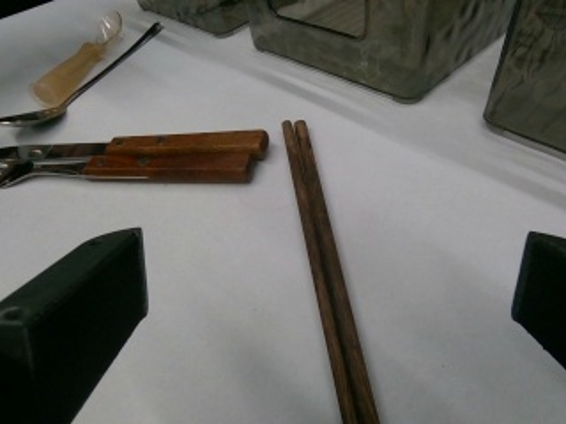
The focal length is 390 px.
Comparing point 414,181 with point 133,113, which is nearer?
point 414,181

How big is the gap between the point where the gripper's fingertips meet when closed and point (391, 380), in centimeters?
5.8

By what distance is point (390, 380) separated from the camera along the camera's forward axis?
12.7cm

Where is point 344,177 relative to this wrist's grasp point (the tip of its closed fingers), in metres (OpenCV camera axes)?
(0.020, -0.024, 0.081)

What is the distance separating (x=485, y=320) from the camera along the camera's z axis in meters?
0.135

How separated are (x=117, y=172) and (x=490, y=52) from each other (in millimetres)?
245

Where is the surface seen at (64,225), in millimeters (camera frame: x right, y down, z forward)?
(-114, 7, 203)

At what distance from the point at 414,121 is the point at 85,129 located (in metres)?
0.214

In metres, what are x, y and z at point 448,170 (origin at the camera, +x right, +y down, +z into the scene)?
(0.080, -0.020, 0.185)

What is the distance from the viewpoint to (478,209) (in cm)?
16.8

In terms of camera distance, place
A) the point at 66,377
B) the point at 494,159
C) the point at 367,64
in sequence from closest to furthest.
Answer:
the point at 66,377
the point at 494,159
the point at 367,64

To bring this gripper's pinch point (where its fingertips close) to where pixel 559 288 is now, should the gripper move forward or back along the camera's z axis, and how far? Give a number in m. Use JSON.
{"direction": "back", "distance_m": 0.035}

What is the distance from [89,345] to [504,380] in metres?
0.123

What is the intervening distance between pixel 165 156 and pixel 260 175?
0.056m

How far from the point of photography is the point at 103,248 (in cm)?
7.6

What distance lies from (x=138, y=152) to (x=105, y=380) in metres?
0.124

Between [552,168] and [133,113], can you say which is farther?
[133,113]

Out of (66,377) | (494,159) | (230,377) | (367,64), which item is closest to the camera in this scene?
(66,377)

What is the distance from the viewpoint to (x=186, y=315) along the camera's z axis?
0.156m

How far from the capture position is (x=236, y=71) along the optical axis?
28.4 cm

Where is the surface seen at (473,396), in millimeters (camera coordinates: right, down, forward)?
(60, 59, 120)

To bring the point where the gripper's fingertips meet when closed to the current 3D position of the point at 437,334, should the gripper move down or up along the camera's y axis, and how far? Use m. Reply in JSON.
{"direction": "down", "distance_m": 0.037}

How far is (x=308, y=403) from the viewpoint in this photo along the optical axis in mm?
127

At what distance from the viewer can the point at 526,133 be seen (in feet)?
0.611

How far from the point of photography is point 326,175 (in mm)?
196

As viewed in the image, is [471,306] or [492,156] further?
[492,156]

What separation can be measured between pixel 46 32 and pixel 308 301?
424mm
